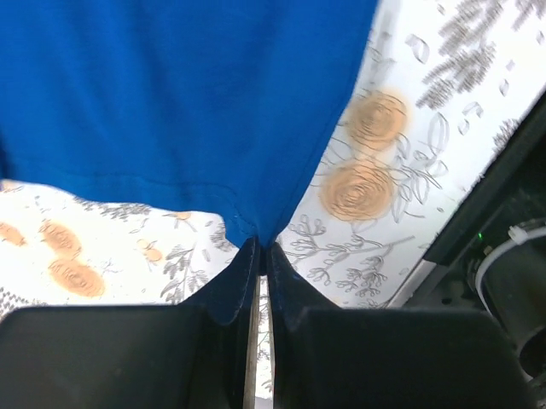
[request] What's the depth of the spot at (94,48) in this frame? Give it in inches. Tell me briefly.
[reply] The camera is separated from the spot at (94,48) by 6.1 in.
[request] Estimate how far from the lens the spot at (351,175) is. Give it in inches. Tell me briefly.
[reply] In camera coordinates, the spot at (351,175) has a depth of 7.0 in.
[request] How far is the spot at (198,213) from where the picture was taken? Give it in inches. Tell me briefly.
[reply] Looking through the camera, the spot at (198,213) is about 8.1 in away.
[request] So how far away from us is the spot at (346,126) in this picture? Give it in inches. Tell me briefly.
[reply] From the viewpoint of this photo, the spot at (346,126) is 6.4 in away.
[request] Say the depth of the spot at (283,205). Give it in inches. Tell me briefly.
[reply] The depth of the spot at (283,205) is 7.1 in.
